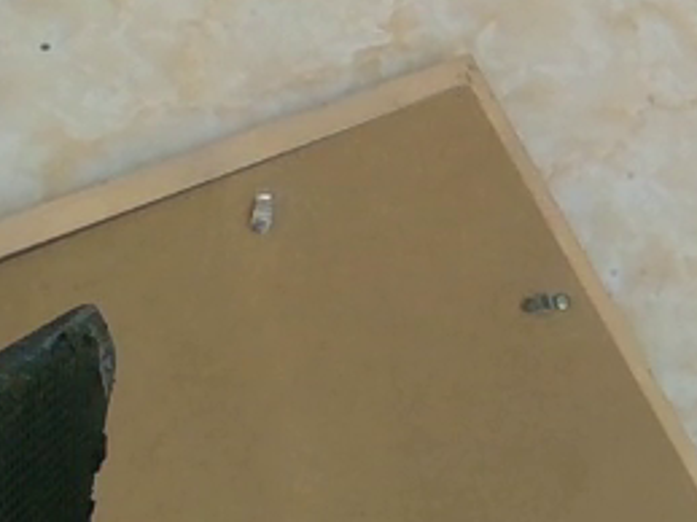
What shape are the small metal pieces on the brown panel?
Short and narrow, with rounded ends
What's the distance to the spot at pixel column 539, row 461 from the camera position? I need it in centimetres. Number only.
49.0
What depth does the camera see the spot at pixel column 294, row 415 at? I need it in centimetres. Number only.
46.9
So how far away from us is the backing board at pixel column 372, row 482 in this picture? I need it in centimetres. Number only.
46.7
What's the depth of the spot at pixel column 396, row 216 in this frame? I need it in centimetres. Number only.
51.1
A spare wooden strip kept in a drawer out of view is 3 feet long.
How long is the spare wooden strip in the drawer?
3 feet
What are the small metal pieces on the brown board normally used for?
Holding a backing board in place
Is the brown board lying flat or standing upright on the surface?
The brown board is lying flat on the surface.
